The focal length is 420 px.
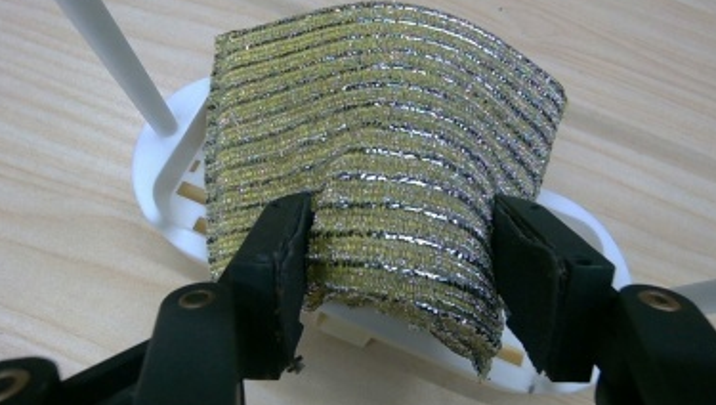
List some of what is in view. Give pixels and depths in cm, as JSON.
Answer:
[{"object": "gold-and-silver striped scouring cloth", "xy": [380, 153], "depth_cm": 9.1}]

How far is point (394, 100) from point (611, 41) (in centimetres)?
17.2

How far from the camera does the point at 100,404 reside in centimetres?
6.1

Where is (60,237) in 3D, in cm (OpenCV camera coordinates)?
(-10.7, 1.3, 14.9)

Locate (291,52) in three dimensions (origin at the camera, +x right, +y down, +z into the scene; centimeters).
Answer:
(-1.8, -4.0, 11.1)

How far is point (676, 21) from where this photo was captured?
21.4 centimetres

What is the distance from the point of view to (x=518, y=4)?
0.207m

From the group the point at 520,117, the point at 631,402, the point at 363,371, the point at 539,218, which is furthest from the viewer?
the point at 363,371

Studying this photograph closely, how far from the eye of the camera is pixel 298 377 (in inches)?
5.52

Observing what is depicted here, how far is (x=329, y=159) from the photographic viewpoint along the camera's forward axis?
96 mm

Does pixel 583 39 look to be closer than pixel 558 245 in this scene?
No

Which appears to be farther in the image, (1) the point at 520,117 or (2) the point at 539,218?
(1) the point at 520,117

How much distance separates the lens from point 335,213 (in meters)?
0.089

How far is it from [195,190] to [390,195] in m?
0.077

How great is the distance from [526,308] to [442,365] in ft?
0.215

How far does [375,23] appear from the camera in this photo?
10.1 centimetres

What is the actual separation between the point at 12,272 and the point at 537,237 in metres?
0.167

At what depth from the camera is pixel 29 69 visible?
170 mm
